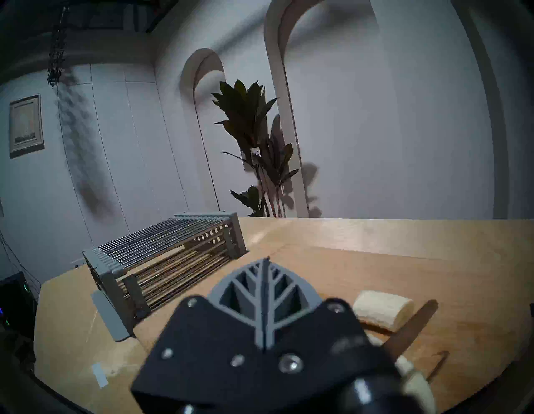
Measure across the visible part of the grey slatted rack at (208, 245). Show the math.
Real span ≈ 22.0 cm
Edges: (105, 294), (227, 212)
Apparent span = sqrt((227 - 105)^2 + (294 - 212)^2) = 147 px
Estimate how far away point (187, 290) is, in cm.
29.0
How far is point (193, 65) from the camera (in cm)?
206.0
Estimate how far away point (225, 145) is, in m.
2.228
